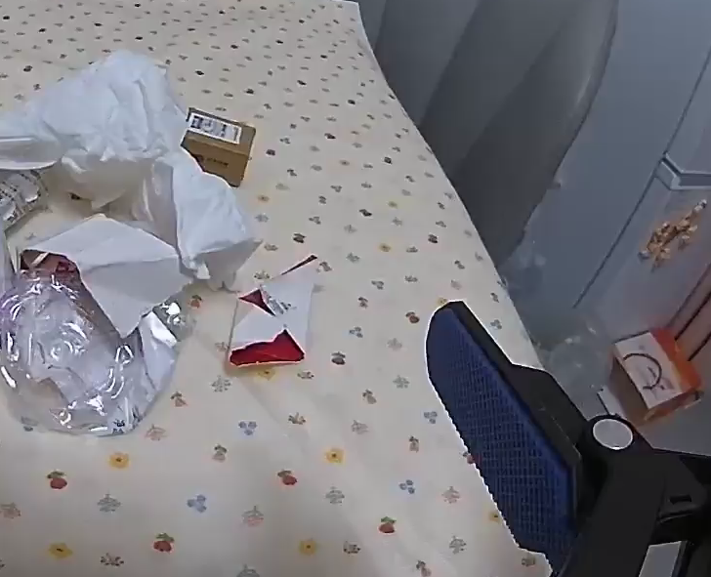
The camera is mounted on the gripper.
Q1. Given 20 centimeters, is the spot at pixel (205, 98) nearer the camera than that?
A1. Nope.

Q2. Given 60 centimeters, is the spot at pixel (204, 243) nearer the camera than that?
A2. Yep.

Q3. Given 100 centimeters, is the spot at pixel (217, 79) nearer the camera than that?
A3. Yep.

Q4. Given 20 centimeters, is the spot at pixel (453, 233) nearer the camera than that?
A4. Nope.

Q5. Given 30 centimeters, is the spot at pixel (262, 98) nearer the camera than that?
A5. Nope.

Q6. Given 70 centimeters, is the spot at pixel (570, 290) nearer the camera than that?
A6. Nope.

